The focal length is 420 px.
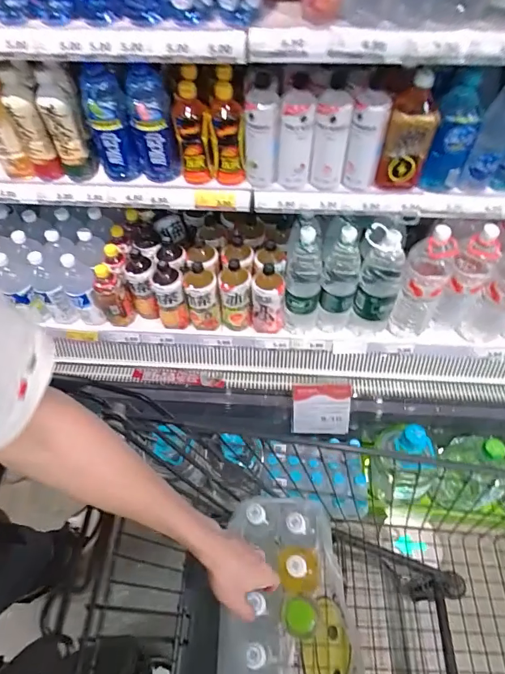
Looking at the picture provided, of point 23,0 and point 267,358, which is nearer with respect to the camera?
point 23,0

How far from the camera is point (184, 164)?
885 mm

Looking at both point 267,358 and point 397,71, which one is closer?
point 397,71

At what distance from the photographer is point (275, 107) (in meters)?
0.771

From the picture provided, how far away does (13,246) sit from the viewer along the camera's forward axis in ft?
3.594

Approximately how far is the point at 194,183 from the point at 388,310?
1.803 feet

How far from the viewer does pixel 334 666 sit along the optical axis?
725 millimetres

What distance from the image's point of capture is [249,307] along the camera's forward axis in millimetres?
1113

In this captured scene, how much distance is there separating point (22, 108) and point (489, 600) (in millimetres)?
1234

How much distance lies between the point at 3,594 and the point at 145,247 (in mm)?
792

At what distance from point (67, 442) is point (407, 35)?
0.756 metres

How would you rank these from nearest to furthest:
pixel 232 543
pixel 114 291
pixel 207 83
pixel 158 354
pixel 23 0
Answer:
pixel 232 543 → pixel 23 0 → pixel 207 83 → pixel 114 291 → pixel 158 354

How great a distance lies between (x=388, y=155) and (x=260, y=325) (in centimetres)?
50.9

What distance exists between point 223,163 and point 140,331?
504 millimetres

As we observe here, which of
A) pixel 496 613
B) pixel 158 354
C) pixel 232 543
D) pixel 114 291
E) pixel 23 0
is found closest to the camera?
pixel 232 543

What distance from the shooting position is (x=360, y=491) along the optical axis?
1.076 m

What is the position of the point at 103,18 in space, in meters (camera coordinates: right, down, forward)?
(-0.233, -0.499, 0.662)

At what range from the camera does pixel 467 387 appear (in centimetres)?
111.5

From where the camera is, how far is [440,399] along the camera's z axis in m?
1.106

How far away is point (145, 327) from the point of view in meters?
1.152

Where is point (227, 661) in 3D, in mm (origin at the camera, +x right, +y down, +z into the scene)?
(-35, 463, 602)

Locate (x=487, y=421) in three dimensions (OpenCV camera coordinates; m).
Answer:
(0.621, 0.222, 1.114)

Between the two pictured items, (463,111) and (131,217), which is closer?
(463,111)
